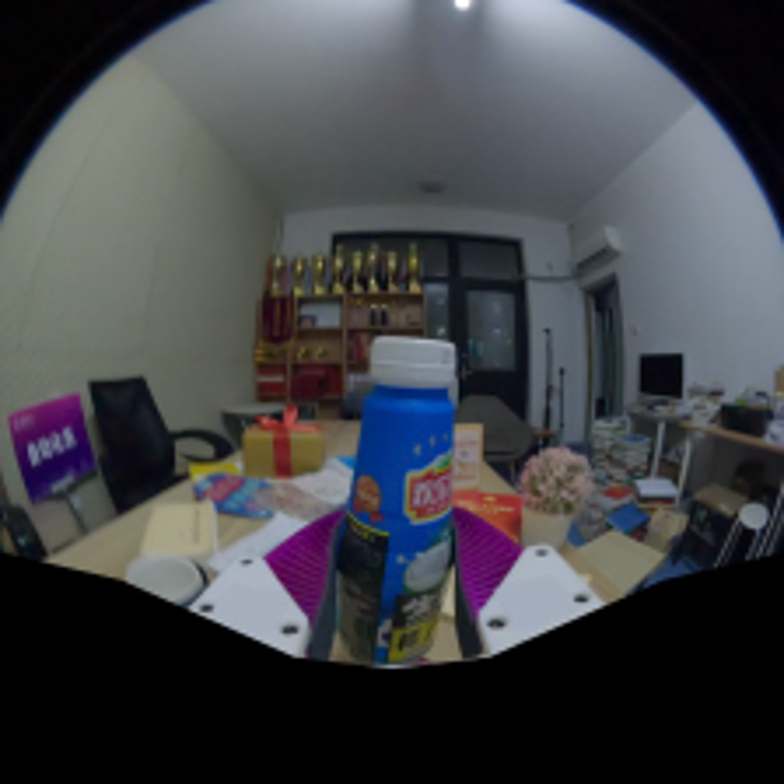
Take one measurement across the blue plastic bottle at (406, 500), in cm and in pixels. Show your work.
Actual span ~ 3.5 cm
Opposite edges: (353, 499), (451, 502)
Span in pixels = sqrt((451 - 353)**2 + (502 - 499)**2) = 98 px
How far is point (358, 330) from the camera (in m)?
3.11
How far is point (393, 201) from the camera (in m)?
3.12
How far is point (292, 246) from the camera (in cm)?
327.8
